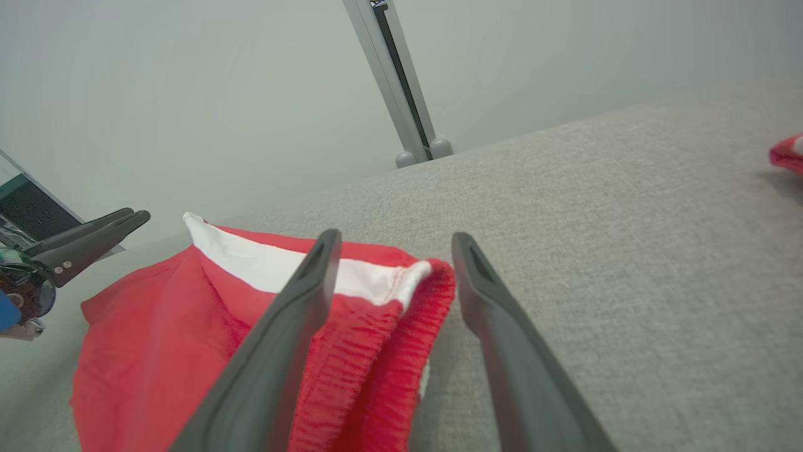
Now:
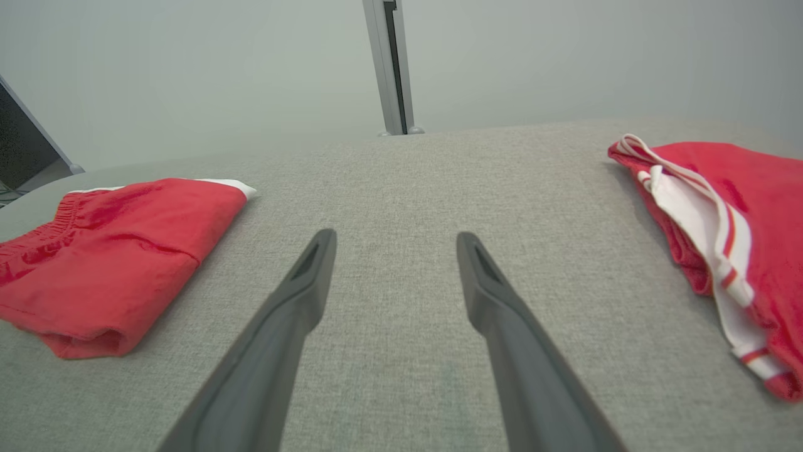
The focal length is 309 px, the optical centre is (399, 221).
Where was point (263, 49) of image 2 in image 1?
[254, 91]
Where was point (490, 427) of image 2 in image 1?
out of view
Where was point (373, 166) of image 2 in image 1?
[379, 230]
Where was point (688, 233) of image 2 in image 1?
out of view
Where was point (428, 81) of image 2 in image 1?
[443, 84]
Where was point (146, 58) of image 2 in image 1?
[145, 126]
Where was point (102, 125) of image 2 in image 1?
[124, 200]
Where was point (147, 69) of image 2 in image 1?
[149, 137]
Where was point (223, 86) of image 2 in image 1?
[224, 139]
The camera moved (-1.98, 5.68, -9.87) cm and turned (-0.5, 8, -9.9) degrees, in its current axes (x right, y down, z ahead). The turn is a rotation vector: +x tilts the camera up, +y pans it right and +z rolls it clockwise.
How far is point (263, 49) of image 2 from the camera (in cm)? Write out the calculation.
Match in image 1: (254, 91)
Lens distortion: small
With the camera's turn undone = (254, 91) rotated by (0.5, -8, 9.9) degrees = (225, 49)
Shift in x = 225 − 263 = -38 px
Pixels from centre = 225 − 399 = -174 px
Depth = (focal length × move right − pixels from centre × move ahead) ÷ shift = (309 × (-1.98) − (-174) × (-9.87)) ÷ (-38) = (-611.82 − 1717.38) ÷ (-38) = -2329.2 ÷ (-38) = 61.3 cm
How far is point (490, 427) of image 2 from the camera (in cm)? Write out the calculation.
Match in image 1: out of view, so can't triangulate
Estimated depth ≈ 13.0 cm
